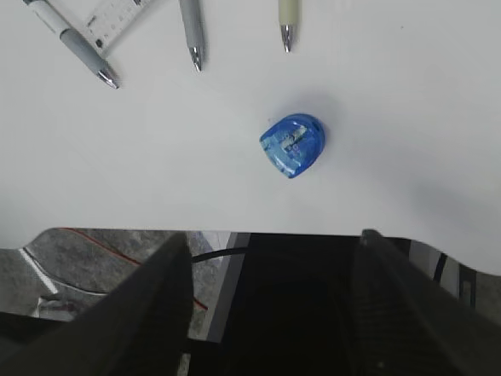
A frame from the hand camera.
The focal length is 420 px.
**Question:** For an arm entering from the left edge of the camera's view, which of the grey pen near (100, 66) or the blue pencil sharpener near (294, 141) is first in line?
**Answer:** the grey pen

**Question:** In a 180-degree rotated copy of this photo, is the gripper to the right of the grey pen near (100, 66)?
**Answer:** no

